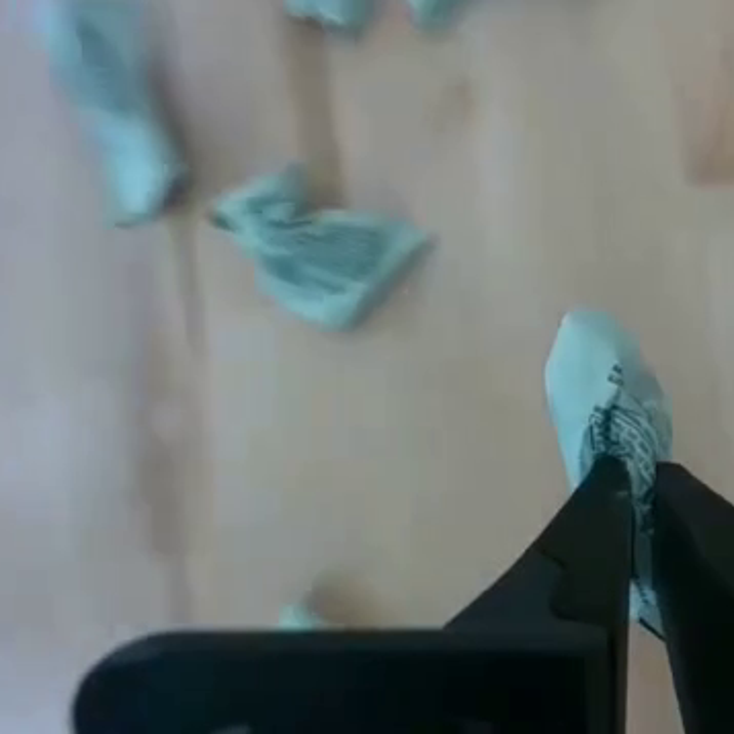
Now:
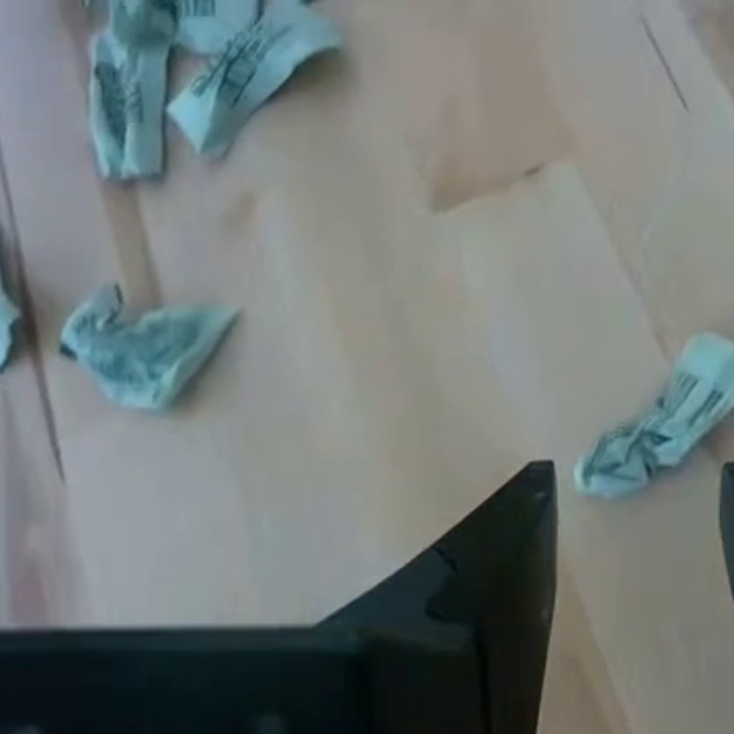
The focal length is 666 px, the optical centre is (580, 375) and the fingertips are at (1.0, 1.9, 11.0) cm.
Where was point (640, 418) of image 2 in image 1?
out of view
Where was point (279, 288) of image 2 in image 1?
[484, 220]
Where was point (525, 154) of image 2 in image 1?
out of view
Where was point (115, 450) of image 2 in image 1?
[267, 351]
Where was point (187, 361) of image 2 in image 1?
[372, 286]
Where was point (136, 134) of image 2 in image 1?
out of view
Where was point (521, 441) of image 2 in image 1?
[733, 484]
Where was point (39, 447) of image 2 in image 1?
[173, 318]
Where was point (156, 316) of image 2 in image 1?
[338, 218]
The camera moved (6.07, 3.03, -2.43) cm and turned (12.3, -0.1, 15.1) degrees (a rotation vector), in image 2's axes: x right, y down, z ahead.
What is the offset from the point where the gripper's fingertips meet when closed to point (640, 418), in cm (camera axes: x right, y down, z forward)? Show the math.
Same point in image 1: out of view, so can't triangulate
Depth by eye ≈ 17.0 cm
Right of the camera = (x - centre x) × depth / focal length = (640 - 580) × 17.0 / 666 = 1.5 cm
Down from the camera = (y - centre y) × depth / focal length = (418 - 375) × 17.0 / 666 = 1.1 cm
From the fingertips = (right, down, depth) - fingertips = (1.5, 1.1, 17.0) - (1.0, 1.9, 11.0) = (0.5, -0.8, 6.0) cm
Would closing now pinch that exact spot? no
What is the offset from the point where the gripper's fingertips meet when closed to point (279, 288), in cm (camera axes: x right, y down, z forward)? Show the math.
Same point in image 1: (484, 220)
Lens distortion: small
Without the rotation = (484, 220) rotated by (-12.3, 0.1, -15.1) degrees = (470, 393)
Shift in x = 470 - 279 = 191 px
Pixels from centre = 470 - 580 = -110 px
Depth = (focal length × move right - pixels from centre × move ahead) / shift = (666 × 6.07 - (-110) × (-2.43)) / 191 = (4042.62 - 267.3) / 191 = 3775.32 / 191 = 19.8 cm
Right of the camera = (x - centre x) × depth / focal length = (279 - 580) × 19.8 / 666 = -8.9 cm
Down from the camera = (y - centre y) × depth / focal length = (288 - 375) × 19.8 / 666 = -2.6 cm
From the fingertips = (right, down, depth) - fingertips = (-8.9, -2.6, 19.8) - (1.0, 1.9, 11.0) = (-9.9, -4.5, 8.8) cm
Would closing now pinch that exact spot? no
